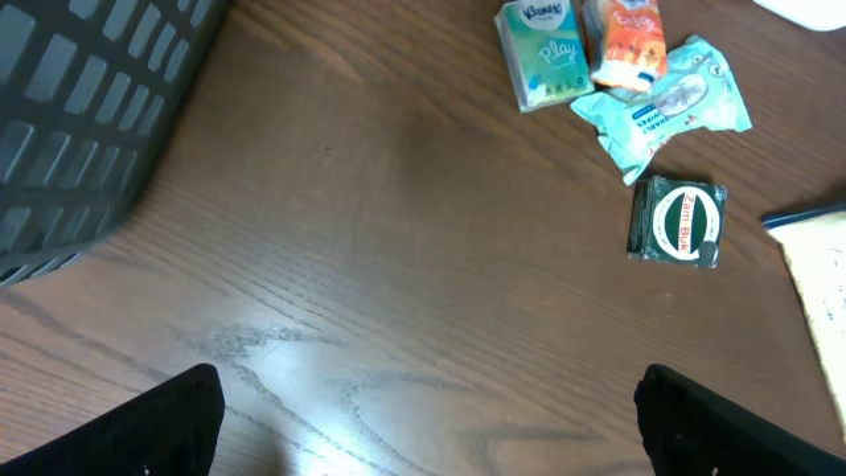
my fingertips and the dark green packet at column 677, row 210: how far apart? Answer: about 30.1 cm
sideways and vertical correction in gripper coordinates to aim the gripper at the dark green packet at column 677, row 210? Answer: 19.0 cm right / 5.1 cm down
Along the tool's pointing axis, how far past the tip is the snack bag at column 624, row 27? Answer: about 25.2 cm
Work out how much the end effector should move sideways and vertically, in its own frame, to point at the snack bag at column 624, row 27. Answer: 13.4 cm right / 7.4 cm up
